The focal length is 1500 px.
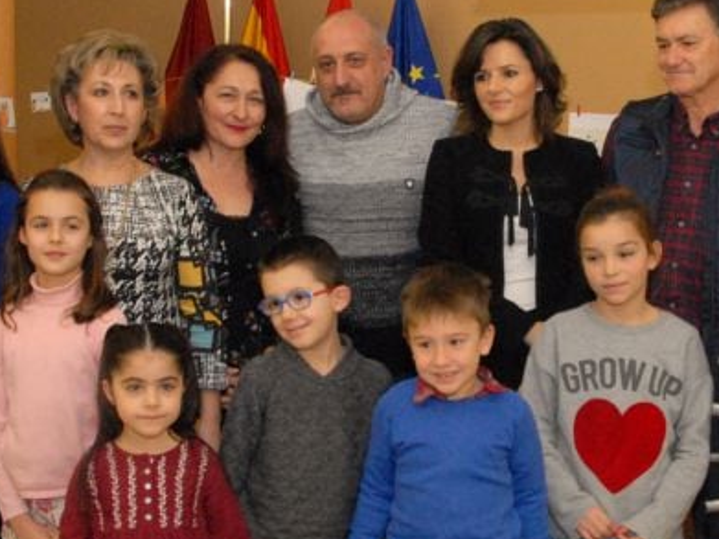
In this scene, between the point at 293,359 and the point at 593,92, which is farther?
the point at 593,92

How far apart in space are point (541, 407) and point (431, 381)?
0.95ft

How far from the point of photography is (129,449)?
2.80 metres

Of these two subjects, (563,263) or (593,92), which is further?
(593,92)

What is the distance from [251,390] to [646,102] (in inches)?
44.1

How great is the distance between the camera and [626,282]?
9.38 feet

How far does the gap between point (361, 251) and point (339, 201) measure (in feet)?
0.40

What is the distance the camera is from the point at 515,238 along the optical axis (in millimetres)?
3197

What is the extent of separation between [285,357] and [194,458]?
27 cm

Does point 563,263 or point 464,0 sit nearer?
point 563,263

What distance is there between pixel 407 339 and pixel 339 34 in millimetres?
800

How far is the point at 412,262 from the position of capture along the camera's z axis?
334 centimetres

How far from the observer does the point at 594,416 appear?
292 cm

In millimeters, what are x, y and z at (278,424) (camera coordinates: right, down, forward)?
(-154, 296, 2880)

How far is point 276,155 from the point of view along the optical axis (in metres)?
3.28

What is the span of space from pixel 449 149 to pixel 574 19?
15.8 feet

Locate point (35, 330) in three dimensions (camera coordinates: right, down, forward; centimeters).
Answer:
(-63, 12, 294)

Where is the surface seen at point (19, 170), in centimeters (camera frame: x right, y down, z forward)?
(-194, -57, 864)

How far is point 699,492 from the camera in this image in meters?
3.02

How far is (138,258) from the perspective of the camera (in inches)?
120

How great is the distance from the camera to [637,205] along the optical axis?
2897 mm
